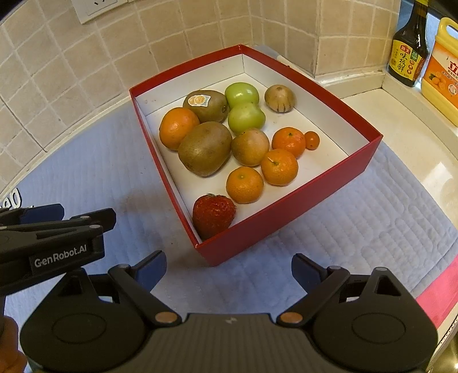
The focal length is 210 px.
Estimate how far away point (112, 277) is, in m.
0.074
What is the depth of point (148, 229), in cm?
23.9
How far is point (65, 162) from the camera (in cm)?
32.0
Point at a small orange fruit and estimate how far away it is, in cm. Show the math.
Location: (279, 165)
Edge pixels: (273, 149), (285, 185)
Span in pixels = √((285 − 273)² + (185 − 149)²) = 38 px
Real span ≈ 4.0 cm
Depth = focal length × real span / span in pixels = 210 × 4.0 / 38 = 22.1 cm
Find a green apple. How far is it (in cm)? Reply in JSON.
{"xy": [247, 115], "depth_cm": 24.9}
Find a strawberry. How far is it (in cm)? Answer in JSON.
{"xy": [213, 213], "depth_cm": 19.8}
